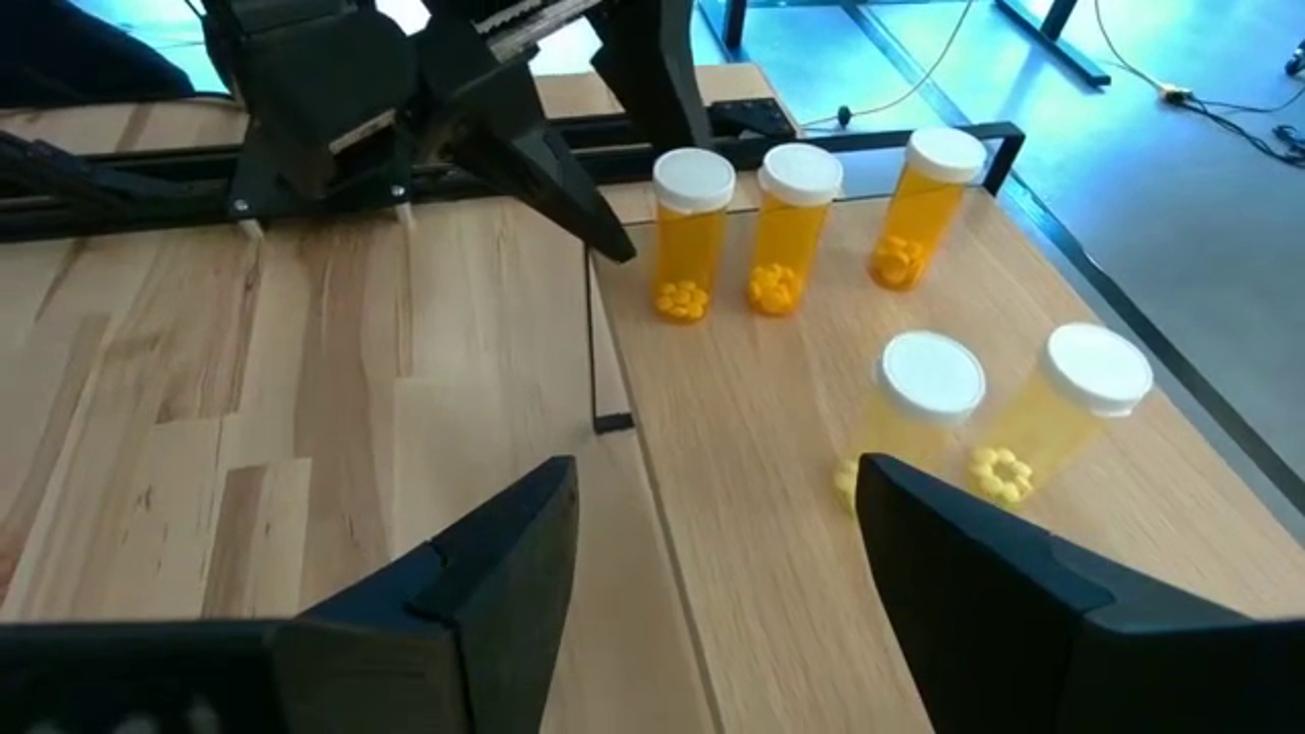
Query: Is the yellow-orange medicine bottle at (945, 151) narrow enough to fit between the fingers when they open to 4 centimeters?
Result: Yep
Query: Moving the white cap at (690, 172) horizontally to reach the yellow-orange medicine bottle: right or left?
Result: Right
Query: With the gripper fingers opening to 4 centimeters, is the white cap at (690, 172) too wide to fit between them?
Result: Nope
